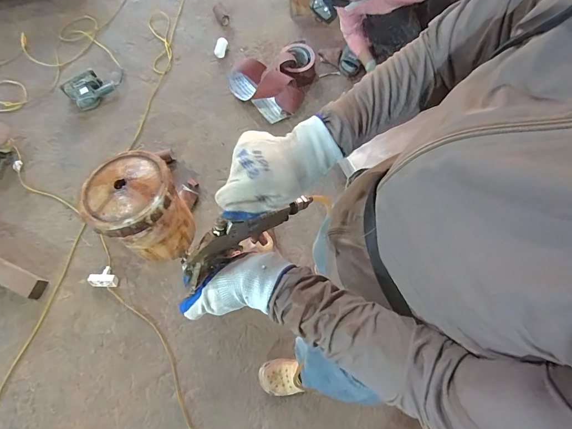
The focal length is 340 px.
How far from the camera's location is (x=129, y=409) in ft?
3.83

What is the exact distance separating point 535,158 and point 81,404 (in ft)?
4.91

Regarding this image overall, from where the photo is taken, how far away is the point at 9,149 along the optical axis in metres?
1.50

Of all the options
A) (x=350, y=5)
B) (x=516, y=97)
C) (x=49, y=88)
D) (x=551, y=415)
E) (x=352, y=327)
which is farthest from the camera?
(x=49, y=88)

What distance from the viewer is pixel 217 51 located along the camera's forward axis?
1.74 m

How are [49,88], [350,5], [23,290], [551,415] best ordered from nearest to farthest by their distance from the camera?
[551,415], [350,5], [23,290], [49,88]

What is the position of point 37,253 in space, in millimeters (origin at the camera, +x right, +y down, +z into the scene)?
(-1030, 160, 1357)

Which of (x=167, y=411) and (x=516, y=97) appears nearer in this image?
(x=516, y=97)

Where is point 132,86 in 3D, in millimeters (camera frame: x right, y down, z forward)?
(-766, -640, 1659)

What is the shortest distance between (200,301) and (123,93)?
5.278 ft

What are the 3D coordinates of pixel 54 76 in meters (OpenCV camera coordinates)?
(-1.150, -0.685, 1.633)

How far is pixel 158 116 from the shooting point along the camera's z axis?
5.179 ft

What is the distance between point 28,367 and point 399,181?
154.2cm

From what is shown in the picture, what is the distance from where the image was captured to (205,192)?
4.965 ft

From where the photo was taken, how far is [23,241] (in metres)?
1.38

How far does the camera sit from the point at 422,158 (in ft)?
0.79

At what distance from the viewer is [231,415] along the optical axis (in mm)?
1188

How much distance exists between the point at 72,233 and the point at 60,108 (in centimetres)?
65.2

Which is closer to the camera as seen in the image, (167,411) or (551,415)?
(551,415)

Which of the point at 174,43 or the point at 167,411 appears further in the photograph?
the point at 174,43

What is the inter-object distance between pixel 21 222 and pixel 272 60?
4.478 feet

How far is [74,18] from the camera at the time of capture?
1820 millimetres

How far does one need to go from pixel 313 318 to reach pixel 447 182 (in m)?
0.19
